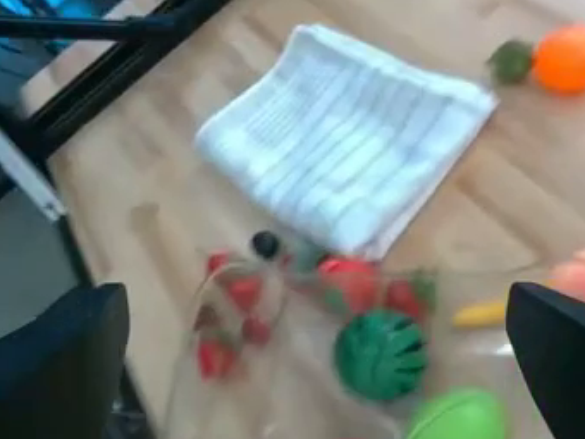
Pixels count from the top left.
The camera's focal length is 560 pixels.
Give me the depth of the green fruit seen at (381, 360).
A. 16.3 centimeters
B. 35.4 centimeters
B
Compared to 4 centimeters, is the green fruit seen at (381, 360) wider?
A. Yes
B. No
A
